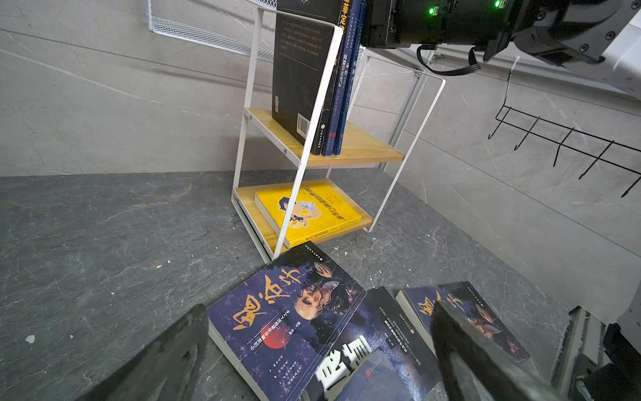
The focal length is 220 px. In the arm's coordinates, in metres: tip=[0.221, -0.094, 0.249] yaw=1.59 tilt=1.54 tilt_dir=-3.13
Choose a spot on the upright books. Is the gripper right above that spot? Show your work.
Upright books: at (297, 76)
Spot straight below the gripper: below the picture
Error right in the picture: about -0.048 m
Error up in the picture: about 0.302 m
Picture right, in the arm's axes = (cos(yaw), sin(yaw)) = (cos(1.59), sin(1.59)) = (-0.019, 1.000)
Picture up, in the arm's axes = (-sin(yaw), cos(yaw)) = (-1.000, -0.019)
Move = error right * picture right + error up * picture up = -0.048 * (-0.019, 1.000) + 0.302 * (-1.000, -0.019) = (-0.301, -0.054) m
Target = tip + move = (0.221, -0.094) + (-0.301, -0.054) = (-0.080, -0.148) m
Distance to move = sqrt((-0.301)^2 + (-0.054)^2) = 0.306 m
Lined up (within 0.02 m)? 0.306 >= 0.02, so no
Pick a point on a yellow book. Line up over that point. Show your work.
Yellow book: at (309, 211)
Spot straight below the gripper: below the picture
Error right in the picture: about 0.025 m
Error up in the picture: about 0.354 m
Picture right, in the arm's axes = (cos(yaw), sin(yaw)) = (cos(1.59), sin(1.59)) = (-0.019, 1.000)
Picture up, in the arm's axes = (-sin(yaw), cos(yaw)) = (-1.000, -0.019)
Move = error right * picture right + error up * picture up = 0.025 * (-0.019, 1.000) + 0.354 * (-1.000, -0.019) = (-0.354, 0.018) m
Target = tip + move = (0.221, -0.094) + (-0.354, 0.018) = (-0.133, -0.076) m
Distance to move = sqrt((-0.354)^2 + 0.018^2) = 0.354 m
Already lined up (within 0.02 m)? 0.354 >= 0.02, so no
